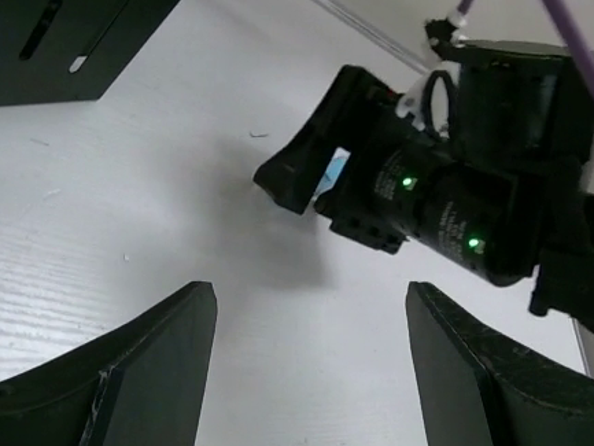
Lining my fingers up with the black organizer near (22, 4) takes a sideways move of 12.4 cm left.
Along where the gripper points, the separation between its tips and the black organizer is 13.6 cm.
